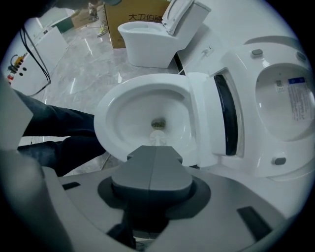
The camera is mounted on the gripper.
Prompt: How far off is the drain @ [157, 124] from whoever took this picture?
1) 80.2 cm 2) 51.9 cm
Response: 2

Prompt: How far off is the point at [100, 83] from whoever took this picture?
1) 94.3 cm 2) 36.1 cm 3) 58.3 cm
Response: 3

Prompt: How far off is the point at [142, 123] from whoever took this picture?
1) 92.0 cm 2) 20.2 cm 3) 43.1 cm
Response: 3

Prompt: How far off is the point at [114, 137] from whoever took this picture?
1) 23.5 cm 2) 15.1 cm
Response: 1

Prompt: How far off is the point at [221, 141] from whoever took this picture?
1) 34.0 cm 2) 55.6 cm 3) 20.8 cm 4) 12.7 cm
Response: 3

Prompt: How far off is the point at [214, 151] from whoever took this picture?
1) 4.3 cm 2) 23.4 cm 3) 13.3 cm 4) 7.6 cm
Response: 2

